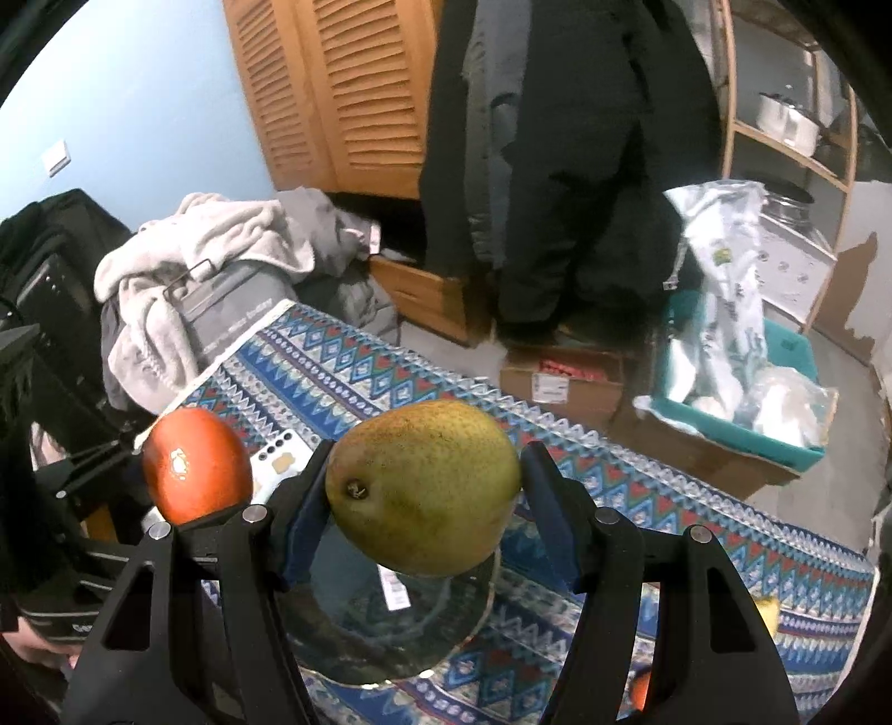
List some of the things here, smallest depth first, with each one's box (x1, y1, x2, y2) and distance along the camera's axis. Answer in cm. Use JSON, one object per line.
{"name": "yellow fruit", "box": [326, 400, 521, 577], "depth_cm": 8.5}
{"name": "clear glass plate", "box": [277, 523, 499, 686], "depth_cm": 25.3}
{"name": "black coat", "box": [419, 0, 477, 277], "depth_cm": 61.6}
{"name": "cardboard box", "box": [500, 346, 625, 432], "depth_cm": 66.2}

